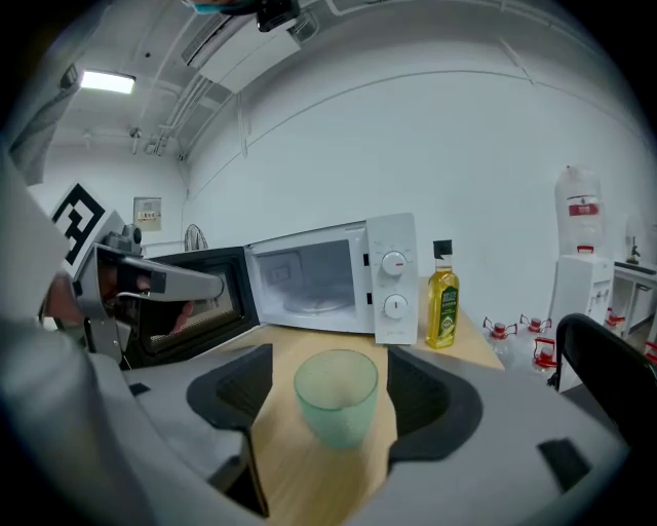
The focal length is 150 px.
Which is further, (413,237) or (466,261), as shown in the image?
(466,261)

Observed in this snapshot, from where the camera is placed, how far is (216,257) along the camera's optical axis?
328 millimetres

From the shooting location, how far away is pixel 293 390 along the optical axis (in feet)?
0.660

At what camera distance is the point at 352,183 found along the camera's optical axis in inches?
34.55

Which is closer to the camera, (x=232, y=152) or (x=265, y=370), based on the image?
(x=265, y=370)

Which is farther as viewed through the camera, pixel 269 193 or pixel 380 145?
pixel 269 193

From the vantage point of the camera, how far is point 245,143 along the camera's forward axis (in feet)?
3.926

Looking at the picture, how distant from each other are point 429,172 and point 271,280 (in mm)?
956

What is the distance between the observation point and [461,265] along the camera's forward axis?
698mm

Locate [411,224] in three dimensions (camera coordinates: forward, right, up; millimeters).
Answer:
(223, 131, 68)

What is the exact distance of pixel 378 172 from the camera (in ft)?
2.629

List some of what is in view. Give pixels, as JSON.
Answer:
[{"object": "cup", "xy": [337, 396]}]

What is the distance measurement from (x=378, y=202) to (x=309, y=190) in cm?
47.8

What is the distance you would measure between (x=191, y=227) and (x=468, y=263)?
86.08 inches

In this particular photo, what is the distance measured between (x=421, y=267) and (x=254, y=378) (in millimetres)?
927

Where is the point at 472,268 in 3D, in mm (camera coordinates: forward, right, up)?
(670, 794, -7)

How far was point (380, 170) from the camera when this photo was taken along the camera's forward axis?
0.794 meters

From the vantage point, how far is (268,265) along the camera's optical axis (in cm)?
49.2
